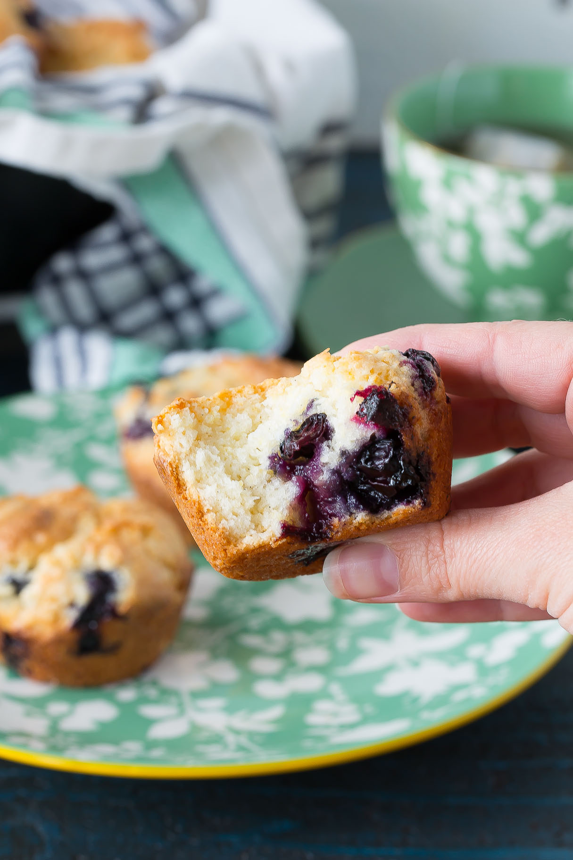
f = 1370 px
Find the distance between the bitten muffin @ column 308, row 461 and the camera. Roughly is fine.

12 in

